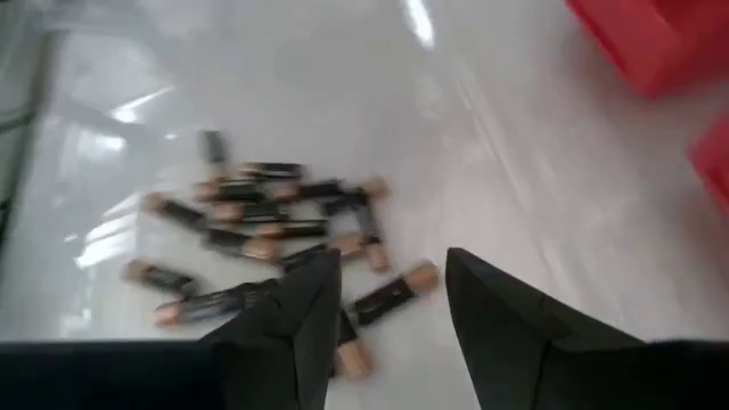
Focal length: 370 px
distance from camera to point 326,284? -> about 8.0 cm
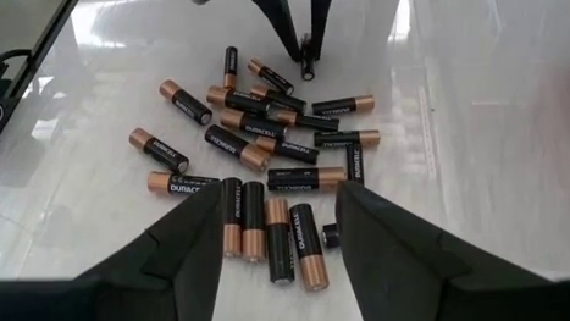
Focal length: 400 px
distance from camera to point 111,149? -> about 28.6 cm
